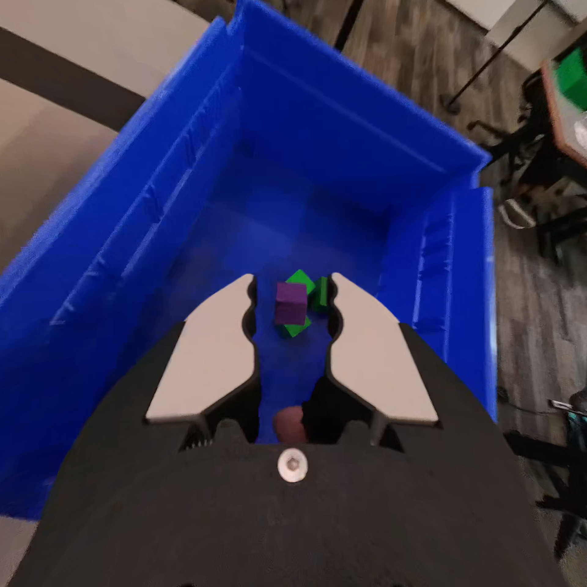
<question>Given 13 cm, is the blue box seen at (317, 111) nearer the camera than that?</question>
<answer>no</answer>
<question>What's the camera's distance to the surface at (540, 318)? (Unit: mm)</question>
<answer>Its depth is about 1937 mm.</answer>
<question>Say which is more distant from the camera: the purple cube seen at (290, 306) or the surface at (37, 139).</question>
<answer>The surface at (37, 139) lies farther out.</answer>
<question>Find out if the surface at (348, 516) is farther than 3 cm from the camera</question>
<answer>yes</answer>
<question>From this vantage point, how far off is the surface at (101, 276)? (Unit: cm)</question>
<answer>It's 11.8 cm away.</answer>
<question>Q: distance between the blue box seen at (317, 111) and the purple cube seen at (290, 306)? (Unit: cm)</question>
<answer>About 16.7 cm apart.</answer>
